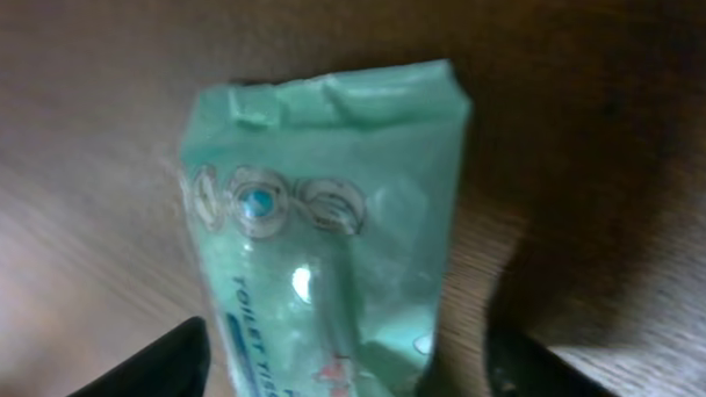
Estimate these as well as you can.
| larger camera distance the pack at <324, 214> or point <156, 242> | point <156, 242> |
| Euclidean the pack at <324, 214>–point <555, 370> | 5.1 cm |
| farther object (point <555, 370> | point <299, 389>) | point <299, 389> |
| front-most of point <192, 252>, point <432, 127> | point <432, 127> |
| point <562, 166> camera depth | 8.1 cm |
| point <292, 282> depth (from camera) | 8.0 cm |
